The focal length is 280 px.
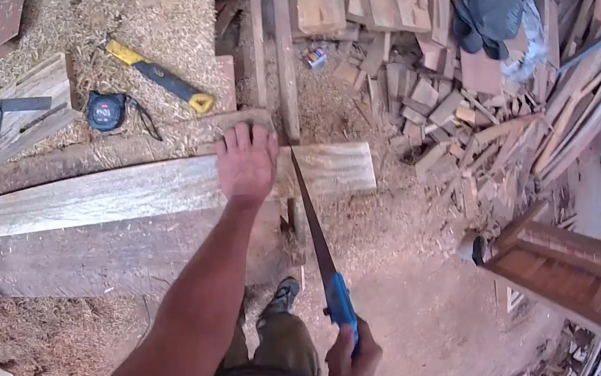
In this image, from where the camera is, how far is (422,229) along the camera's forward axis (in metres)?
1.23

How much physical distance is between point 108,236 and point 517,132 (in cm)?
162.3

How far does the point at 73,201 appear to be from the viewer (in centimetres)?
44.1

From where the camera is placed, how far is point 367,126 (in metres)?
1.05

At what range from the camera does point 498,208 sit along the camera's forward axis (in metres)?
1.42

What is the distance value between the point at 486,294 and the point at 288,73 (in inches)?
76.35

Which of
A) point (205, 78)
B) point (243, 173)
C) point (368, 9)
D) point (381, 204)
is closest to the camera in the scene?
point (243, 173)

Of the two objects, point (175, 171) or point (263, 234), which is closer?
point (175, 171)

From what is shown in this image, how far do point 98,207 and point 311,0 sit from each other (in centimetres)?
64.7

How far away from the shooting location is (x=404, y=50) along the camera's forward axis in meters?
1.05

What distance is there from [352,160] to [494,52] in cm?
66.5

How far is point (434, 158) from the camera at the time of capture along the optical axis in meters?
1.05

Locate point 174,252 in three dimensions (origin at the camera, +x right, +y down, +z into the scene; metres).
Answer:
(-0.260, 0.133, 0.536)

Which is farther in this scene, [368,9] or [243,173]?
[368,9]

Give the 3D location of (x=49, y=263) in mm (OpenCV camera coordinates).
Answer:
(-583, 165, 448)

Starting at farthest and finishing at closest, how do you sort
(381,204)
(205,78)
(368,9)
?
(381,204)
(368,9)
(205,78)

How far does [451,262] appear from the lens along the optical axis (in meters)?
1.50

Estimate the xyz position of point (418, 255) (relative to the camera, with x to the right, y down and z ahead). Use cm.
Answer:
(65.2, 35.3, 142.0)

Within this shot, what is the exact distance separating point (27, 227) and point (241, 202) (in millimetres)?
525

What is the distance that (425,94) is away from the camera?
3.146 feet

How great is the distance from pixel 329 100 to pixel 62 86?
905 millimetres

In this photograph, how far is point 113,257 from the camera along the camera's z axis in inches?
19.52
